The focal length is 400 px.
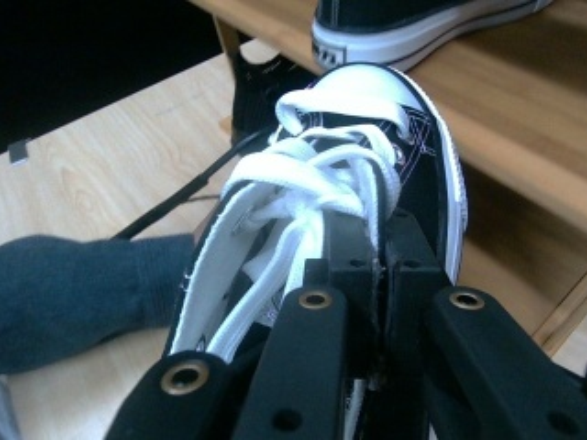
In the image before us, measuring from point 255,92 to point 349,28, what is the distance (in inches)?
8.23

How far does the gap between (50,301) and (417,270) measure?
12.33 inches

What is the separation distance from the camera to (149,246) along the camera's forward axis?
1.107 feet

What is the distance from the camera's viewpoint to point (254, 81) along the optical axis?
1.381 ft

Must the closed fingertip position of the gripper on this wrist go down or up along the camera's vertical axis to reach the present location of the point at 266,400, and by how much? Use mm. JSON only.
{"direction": "down", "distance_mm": 17}

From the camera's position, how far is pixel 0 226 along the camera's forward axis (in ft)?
1.632

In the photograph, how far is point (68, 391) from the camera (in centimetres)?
35.7

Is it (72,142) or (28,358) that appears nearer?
(28,358)

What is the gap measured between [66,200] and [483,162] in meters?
0.486

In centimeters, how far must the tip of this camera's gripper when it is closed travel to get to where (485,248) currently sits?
31.3

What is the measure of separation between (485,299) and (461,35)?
0.277 m

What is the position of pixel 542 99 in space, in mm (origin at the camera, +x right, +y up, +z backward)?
(151, 73, -229)

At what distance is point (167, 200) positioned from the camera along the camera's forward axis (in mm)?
354

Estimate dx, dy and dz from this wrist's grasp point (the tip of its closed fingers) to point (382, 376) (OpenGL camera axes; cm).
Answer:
(0.0, -2.7, 2.8)

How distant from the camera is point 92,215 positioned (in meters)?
0.488

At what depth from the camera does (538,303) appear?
1.086 feet

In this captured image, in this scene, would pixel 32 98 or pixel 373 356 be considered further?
pixel 32 98

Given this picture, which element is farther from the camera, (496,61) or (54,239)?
(54,239)

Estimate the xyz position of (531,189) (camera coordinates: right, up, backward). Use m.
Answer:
(0.117, 0.015, -0.186)

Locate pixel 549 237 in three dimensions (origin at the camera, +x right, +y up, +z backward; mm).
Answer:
(251, -17, -369)

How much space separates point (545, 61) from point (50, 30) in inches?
36.01

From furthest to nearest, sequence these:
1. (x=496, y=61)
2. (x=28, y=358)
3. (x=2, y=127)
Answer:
(x=2, y=127) → (x=28, y=358) → (x=496, y=61)

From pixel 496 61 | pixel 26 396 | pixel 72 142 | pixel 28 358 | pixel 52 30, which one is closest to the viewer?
pixel 496 61

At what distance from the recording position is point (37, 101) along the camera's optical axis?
90.2cm

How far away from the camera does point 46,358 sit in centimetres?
34.3

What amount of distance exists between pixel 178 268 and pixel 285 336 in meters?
0.285

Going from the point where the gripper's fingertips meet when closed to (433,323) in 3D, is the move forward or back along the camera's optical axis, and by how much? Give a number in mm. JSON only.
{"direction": "back", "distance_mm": 42}
